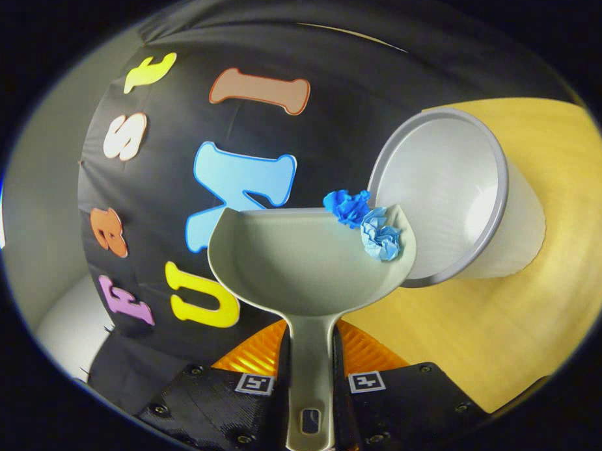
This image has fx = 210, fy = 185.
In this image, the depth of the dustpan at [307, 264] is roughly 0.166 m.
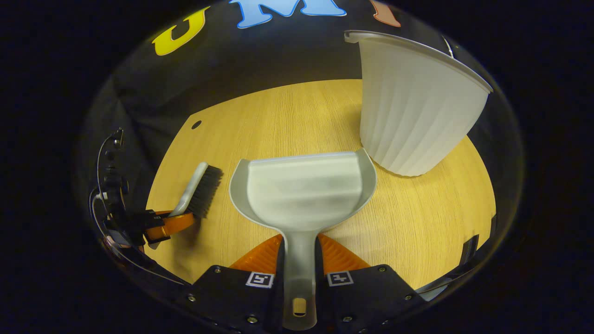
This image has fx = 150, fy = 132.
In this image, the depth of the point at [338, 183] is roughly 0.186 m.
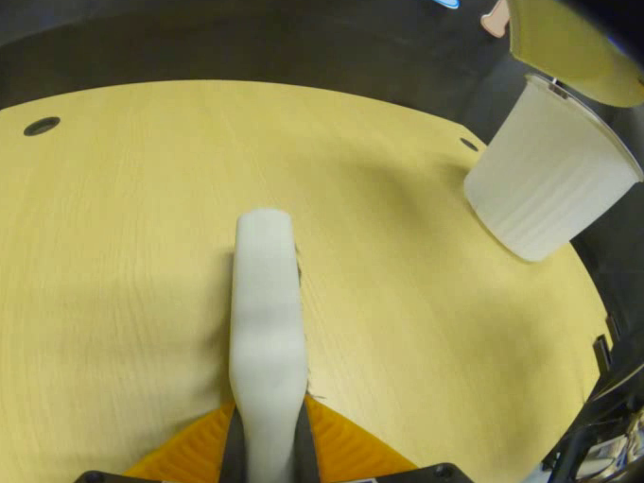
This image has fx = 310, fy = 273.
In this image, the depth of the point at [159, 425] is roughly 0.125 m.
